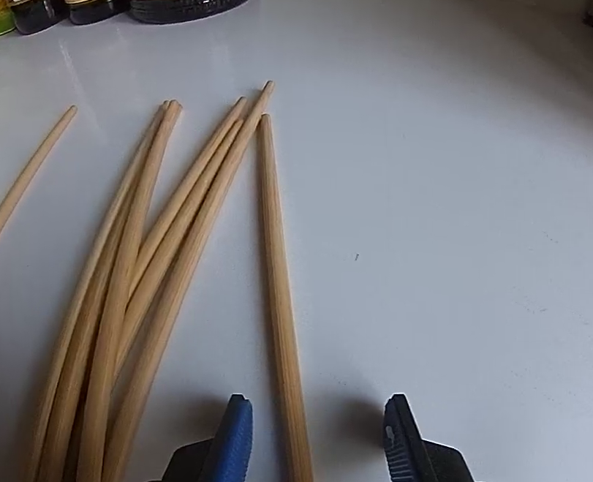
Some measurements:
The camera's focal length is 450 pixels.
The actual distance between point column 520, row 135 and point column 444, row 466 is close to 6.8 inches.
Point column 464, row 159 sits 7.3 inches from the camera.
Judging by eye, point column 344, row 297 is 5.8 inches from the camera.
Of point column 548, row 478 and point column 444, row 466, the lower depth value goes to point column 444, row 466.
The estimated depth of point column 367, row 398 from the camera is 4.9 inches.
